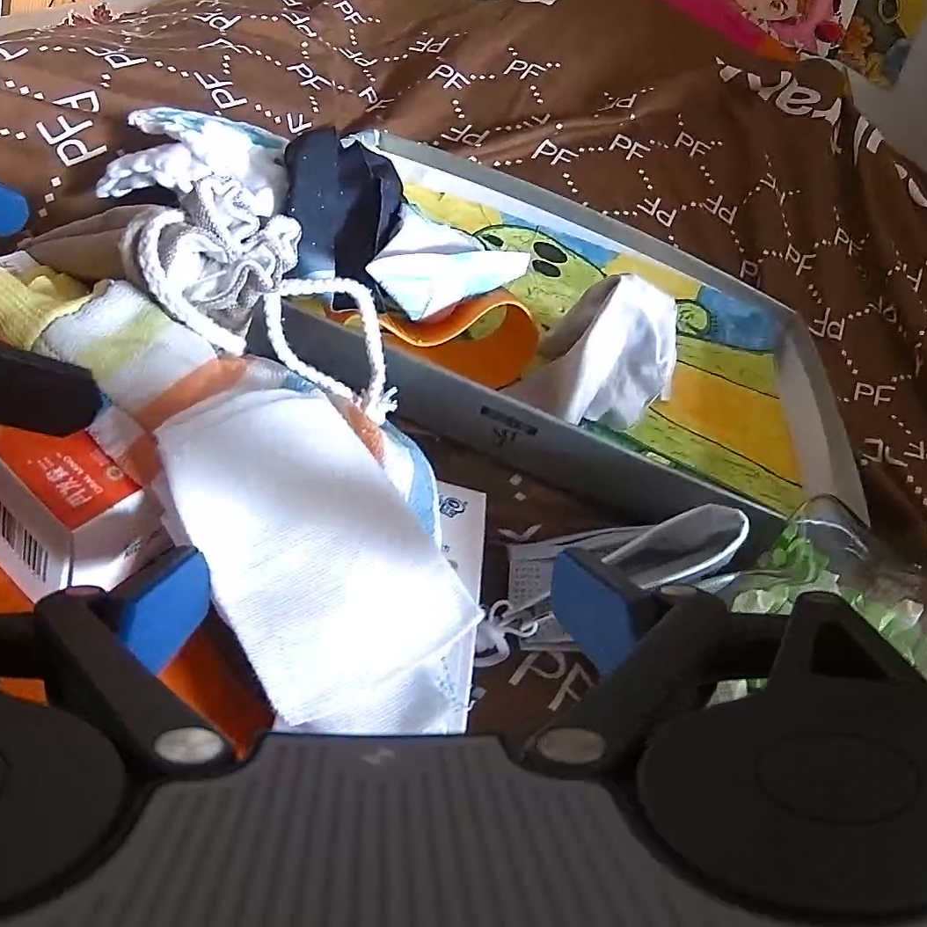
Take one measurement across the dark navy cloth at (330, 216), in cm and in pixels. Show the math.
Real size ≈ 5.1 cm
Endpoints: (281, 210), (401, 225)
Size in the image = sqrt((401 - 281)^2 + (225 - 210)^2) = 121 px
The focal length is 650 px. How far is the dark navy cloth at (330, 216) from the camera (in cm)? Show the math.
Distance = focal length * real size / size in the image = 650 * 5.1 / 121 = 27.4 cm
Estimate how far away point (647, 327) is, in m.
0.286
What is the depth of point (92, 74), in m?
0.331
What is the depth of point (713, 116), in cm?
52.9
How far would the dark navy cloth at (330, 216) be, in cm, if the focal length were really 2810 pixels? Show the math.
Distance = focal length * real size / size in the image = 2810 * 5.1 / 121 = 118.4 cm
